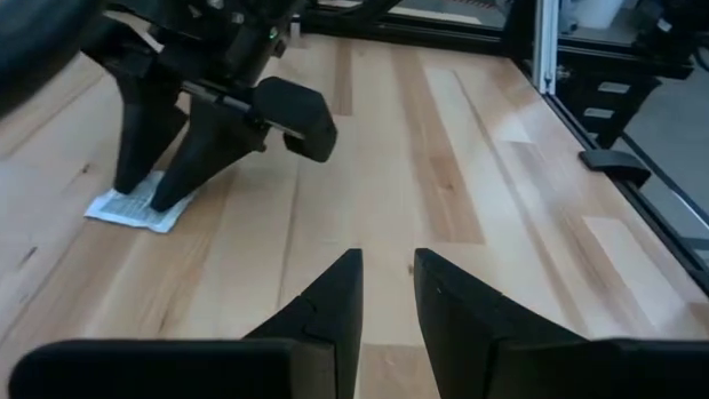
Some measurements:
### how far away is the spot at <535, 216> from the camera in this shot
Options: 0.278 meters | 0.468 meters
0.278 meters

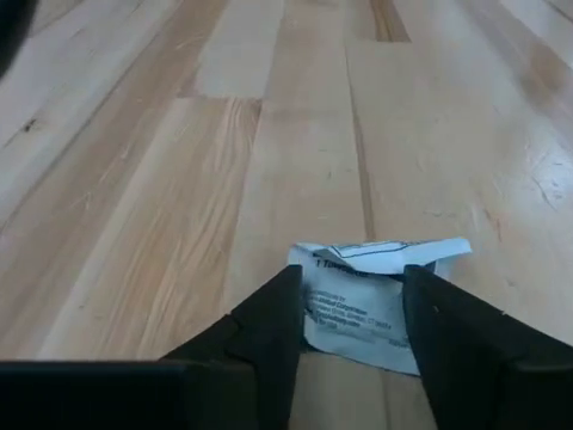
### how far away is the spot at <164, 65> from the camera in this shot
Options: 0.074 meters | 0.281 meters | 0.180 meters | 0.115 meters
0.180 meters

